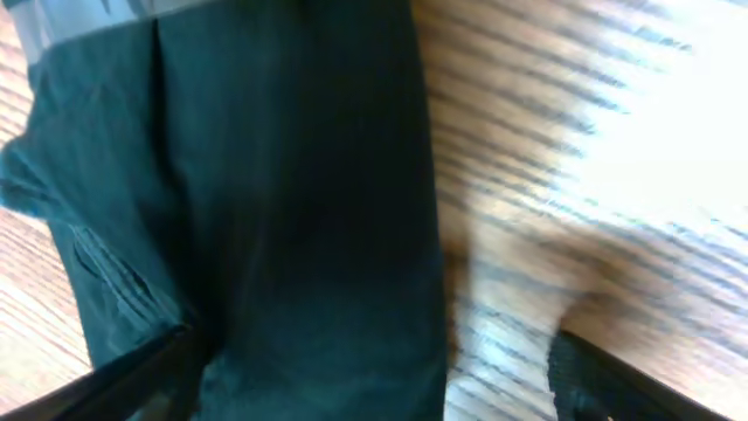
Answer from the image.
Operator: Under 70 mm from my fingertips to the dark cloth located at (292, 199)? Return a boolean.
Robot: true
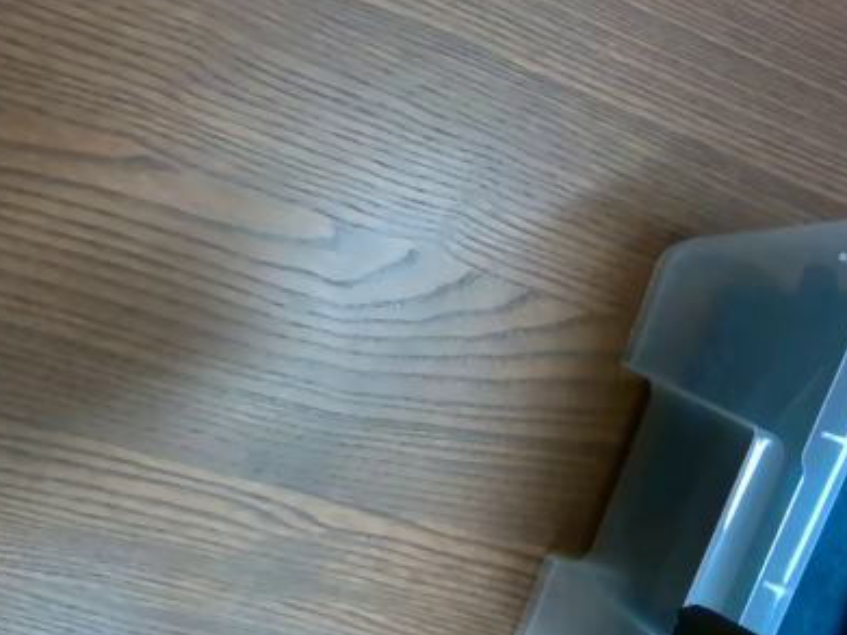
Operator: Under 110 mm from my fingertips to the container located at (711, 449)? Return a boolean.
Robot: false
